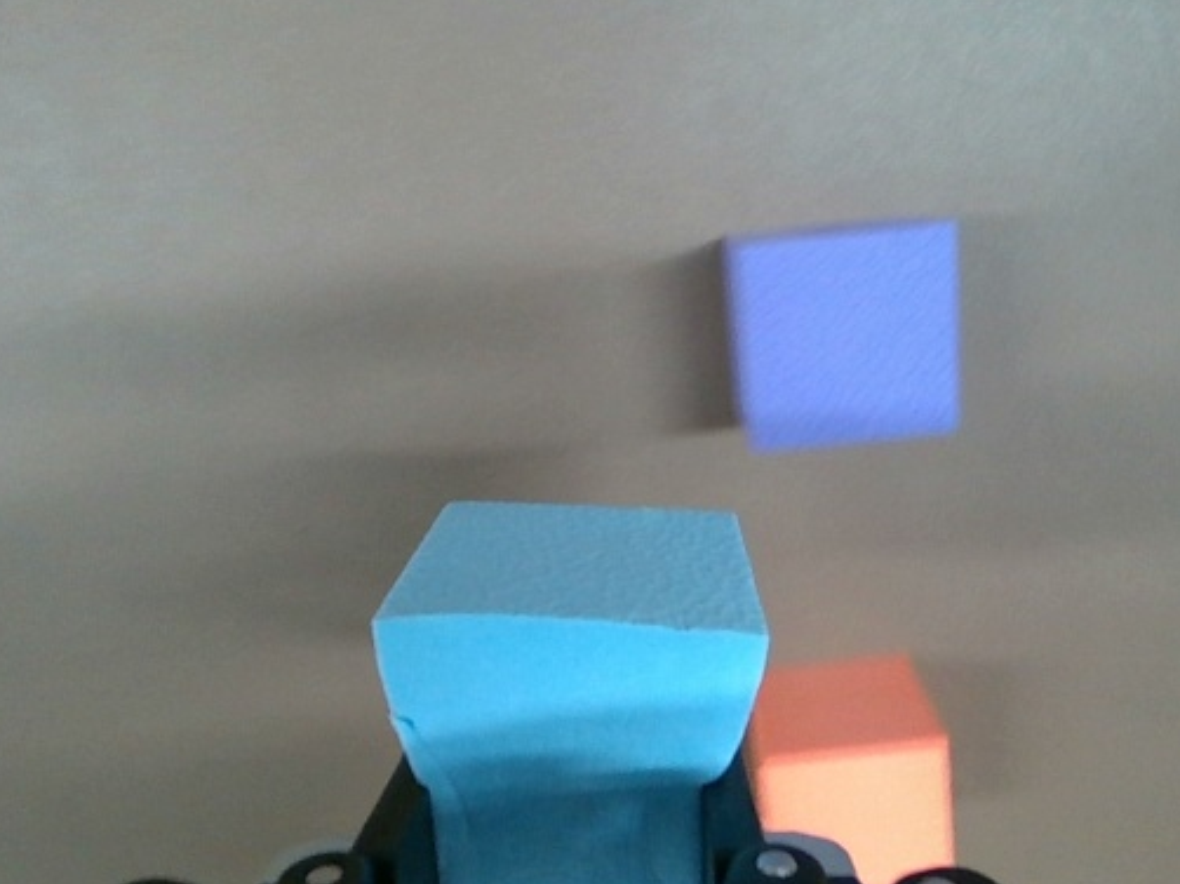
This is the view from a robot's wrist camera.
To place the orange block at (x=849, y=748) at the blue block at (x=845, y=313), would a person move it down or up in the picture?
up
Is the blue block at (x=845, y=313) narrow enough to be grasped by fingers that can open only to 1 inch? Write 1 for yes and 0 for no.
0
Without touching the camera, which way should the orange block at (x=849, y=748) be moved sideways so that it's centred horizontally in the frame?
left
